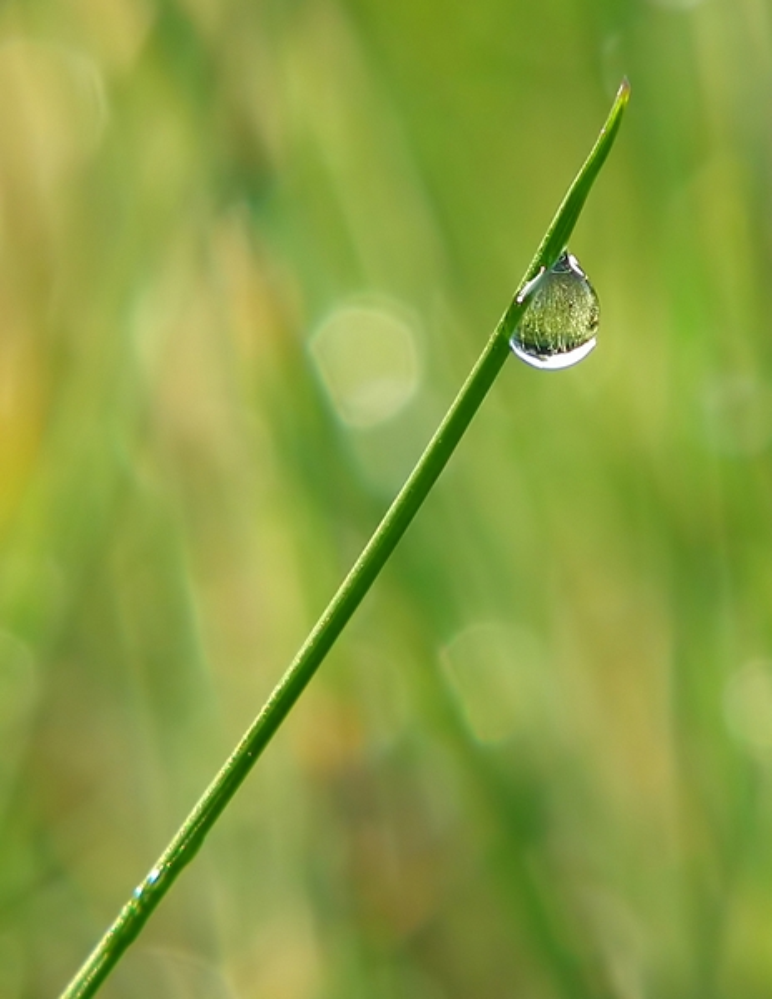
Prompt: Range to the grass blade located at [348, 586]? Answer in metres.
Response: 0.040

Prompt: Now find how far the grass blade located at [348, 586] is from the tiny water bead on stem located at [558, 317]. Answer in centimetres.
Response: 1.2

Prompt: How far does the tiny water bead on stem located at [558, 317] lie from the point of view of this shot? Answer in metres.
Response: 0.049

